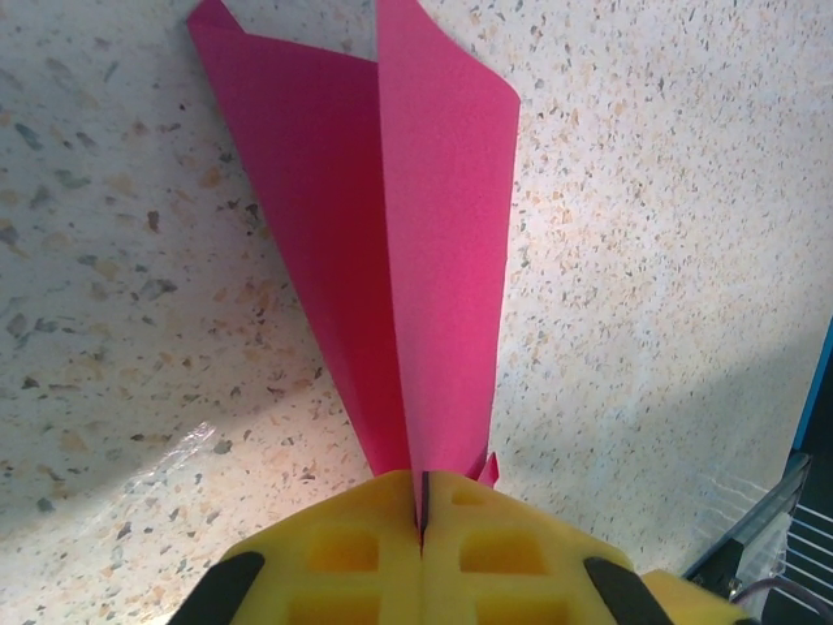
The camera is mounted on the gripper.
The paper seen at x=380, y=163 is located 6.8cm from the end effector's fingertips.
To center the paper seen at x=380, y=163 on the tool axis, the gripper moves 1.0cm to the left and 5.2cm up.
